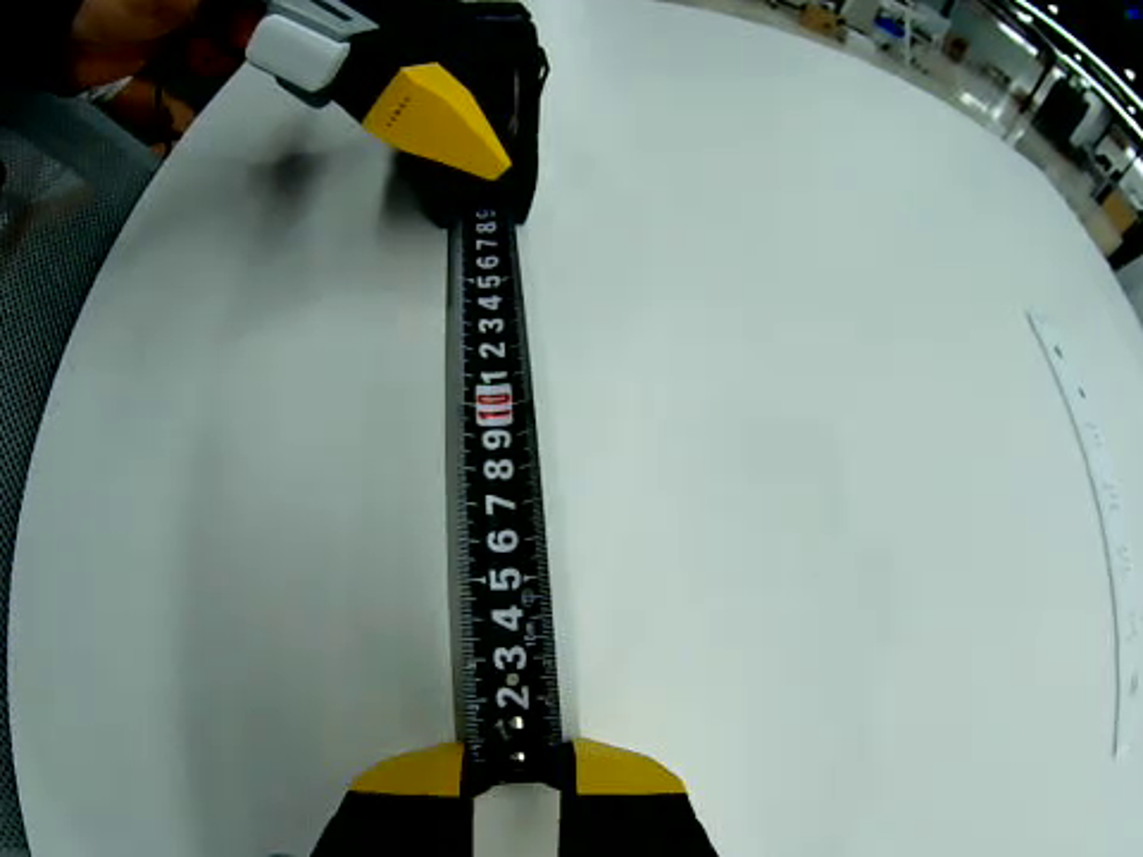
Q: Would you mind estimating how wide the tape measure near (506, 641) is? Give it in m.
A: 0.021
